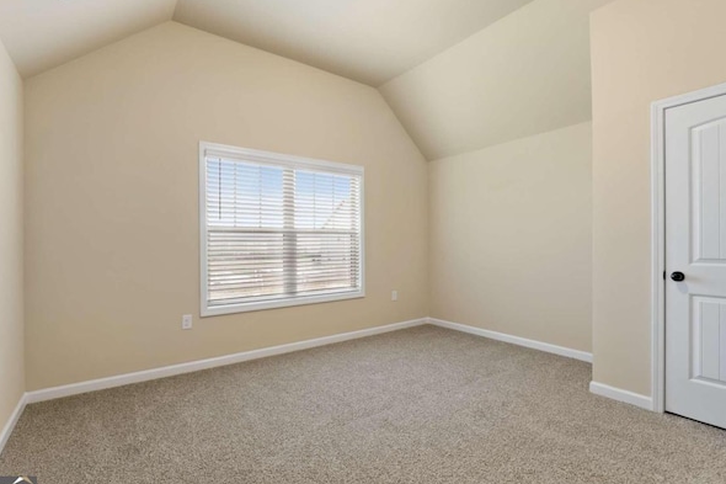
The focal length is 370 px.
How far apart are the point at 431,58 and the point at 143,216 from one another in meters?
3.19

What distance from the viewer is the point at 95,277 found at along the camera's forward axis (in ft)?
9.46

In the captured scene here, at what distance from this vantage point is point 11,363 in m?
2.32

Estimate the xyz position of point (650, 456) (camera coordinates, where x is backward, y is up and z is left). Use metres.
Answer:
(-2.04, -1.14, -1.52)

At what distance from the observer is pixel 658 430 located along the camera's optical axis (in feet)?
7.59

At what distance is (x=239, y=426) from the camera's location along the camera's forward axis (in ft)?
7.63

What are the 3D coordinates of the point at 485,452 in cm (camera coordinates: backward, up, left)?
(-206, -114, -66)

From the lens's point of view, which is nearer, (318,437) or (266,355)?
(318,437)

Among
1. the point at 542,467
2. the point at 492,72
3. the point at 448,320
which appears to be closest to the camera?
the point at 542,467

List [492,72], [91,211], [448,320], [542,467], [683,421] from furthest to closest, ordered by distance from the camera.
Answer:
1. [448,320]
2. [492,72]
3. [91,211]
4. [683,421]
5. [542,467]

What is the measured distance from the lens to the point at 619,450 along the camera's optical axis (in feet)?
6.88

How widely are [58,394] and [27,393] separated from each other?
0.60 feet

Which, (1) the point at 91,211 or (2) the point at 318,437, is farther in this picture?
(1) the point at 91,211

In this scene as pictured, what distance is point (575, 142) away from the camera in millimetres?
3751

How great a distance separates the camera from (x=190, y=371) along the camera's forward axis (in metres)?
3.28

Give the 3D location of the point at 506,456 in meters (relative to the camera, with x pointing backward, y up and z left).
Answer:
(-2.03, -1.14, -0.76)

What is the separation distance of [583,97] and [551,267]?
5.44ft

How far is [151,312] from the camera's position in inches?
123

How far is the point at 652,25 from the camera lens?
2537mm

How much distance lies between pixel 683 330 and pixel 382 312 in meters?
2.91

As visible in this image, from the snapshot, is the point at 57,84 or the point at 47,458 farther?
the point at 57,84

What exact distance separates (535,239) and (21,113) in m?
4.63

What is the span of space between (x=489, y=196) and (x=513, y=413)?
105 inches
